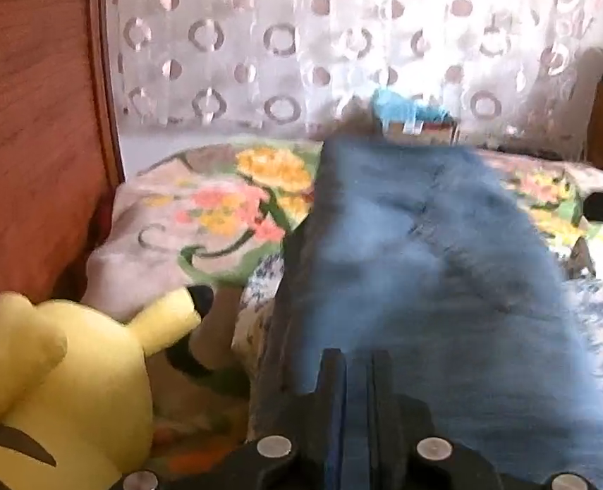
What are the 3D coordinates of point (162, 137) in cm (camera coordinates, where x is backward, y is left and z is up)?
(-185.6, 62.7, 47.5)

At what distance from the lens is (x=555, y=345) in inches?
6.46

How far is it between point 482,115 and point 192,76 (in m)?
1.270

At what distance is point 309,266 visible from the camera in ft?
0.619

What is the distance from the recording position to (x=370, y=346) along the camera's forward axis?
0.530 ft

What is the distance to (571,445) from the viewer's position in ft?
0.402

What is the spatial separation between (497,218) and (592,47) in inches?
79.04

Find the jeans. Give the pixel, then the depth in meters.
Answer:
[413,278], 0.193 meters

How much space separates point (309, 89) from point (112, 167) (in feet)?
3.399

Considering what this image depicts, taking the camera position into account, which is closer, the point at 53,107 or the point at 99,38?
the point at 53,107

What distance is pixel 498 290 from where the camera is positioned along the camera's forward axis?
19.1 centimetres

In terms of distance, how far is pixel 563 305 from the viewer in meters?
0.188

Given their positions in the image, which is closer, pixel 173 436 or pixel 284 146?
pixel 173 436

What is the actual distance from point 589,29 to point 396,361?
2116mm

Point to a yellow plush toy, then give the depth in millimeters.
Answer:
(39,419), 306 millimeters

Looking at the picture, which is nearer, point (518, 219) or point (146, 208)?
point (518, 219)

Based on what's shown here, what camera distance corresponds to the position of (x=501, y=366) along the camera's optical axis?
155mm

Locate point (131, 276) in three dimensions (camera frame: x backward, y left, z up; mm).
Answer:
(-634, 260, -46)

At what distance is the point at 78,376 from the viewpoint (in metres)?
0.351
